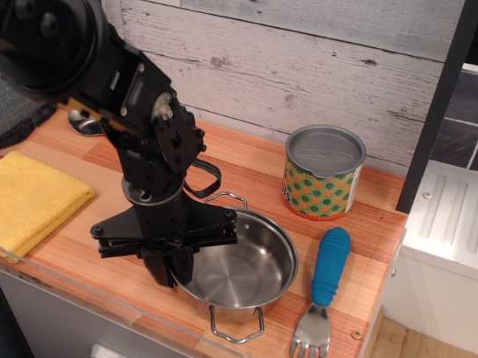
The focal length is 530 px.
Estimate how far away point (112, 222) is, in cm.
37.9
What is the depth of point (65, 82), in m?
0.212
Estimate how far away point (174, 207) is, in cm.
34.6
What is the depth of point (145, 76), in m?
0.261
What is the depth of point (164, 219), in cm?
35.5
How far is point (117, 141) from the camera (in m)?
0.324
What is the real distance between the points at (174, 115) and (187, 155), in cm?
3.7
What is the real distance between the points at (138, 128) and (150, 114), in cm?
1.0
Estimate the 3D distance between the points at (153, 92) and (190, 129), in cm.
4.8
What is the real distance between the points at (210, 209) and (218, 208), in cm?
0.6
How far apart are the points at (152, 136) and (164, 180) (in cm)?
2.8
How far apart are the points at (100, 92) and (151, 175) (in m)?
0.081
